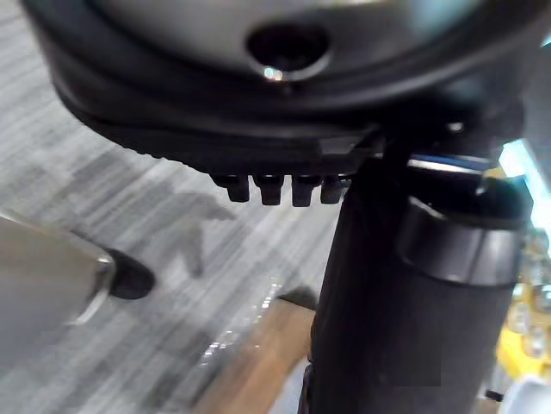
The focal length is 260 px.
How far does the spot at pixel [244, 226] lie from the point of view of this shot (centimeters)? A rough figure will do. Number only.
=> 61
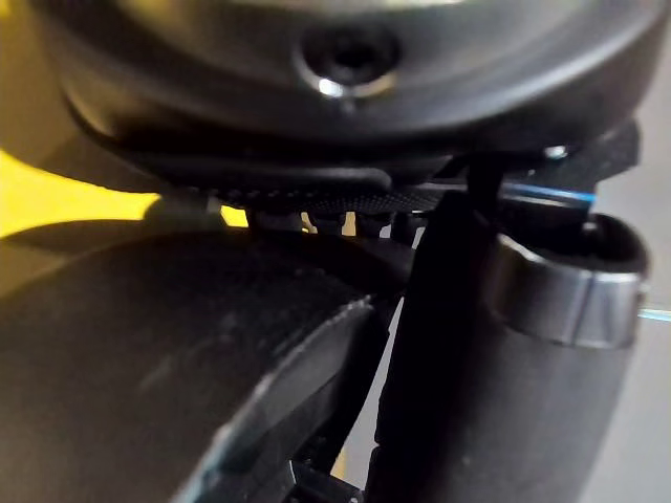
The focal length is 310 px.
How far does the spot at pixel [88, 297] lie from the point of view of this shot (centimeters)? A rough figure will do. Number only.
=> 6
